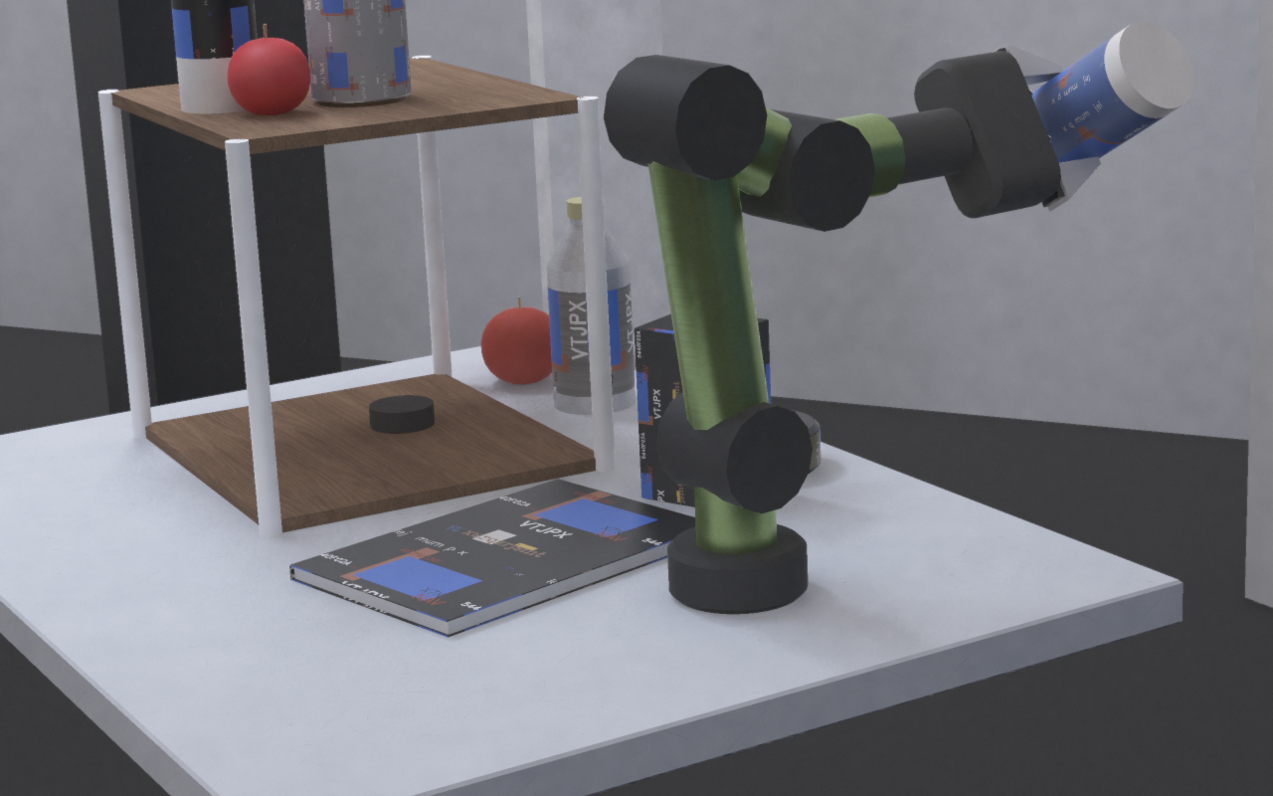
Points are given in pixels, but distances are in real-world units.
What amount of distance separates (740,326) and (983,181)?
21.0 cm

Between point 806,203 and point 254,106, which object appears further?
point 254,106

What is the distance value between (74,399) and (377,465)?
11.236 ft

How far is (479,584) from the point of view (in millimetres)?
1595

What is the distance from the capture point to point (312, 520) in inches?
69.32

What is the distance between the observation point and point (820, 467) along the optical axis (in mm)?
1847

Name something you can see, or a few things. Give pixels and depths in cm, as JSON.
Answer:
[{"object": "cap", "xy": [402, 414], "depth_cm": 194.3}, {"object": "bottle", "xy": [575, 320], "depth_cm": 199.4}]

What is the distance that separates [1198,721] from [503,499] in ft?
5.839

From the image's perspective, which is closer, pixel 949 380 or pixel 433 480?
pixel 433 480

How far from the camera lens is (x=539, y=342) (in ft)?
6.828

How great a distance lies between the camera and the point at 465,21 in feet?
16.516

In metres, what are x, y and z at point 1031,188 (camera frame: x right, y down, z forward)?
(0.261, -0.138, 1.618)

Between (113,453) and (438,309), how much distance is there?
308 mm

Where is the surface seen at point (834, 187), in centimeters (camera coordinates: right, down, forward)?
(12.3, -13.0, 152.0)

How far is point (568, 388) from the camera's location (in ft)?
6.607

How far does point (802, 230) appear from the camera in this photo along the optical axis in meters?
4.811

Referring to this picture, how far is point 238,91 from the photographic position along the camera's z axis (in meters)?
1.753

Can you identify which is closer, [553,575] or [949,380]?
[553,575]
